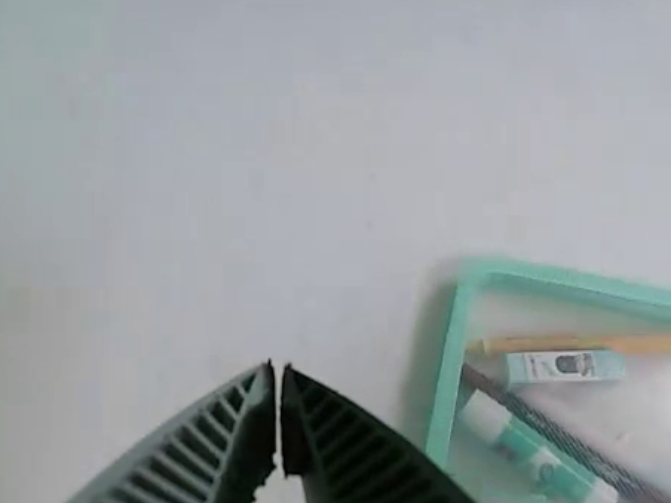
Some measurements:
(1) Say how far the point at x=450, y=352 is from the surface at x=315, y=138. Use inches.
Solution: 5.9 inches.
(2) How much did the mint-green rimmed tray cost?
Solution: The photo doesn't show what the tray cost, so I can't tell.
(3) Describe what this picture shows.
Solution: A dark ribbed gripper is held over a plain pale surface, with a mint-rimmed tray at the lower right holding a white and teal tube, a small box and a couple of thin sticks that look like pencils.
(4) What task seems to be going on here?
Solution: Probably picking or sorting stationery
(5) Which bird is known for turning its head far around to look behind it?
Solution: The owl
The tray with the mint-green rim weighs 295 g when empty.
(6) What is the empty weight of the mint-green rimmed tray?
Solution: The tray weighs 295 g when empty.
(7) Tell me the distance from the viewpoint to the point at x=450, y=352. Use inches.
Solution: 13.6 inches.
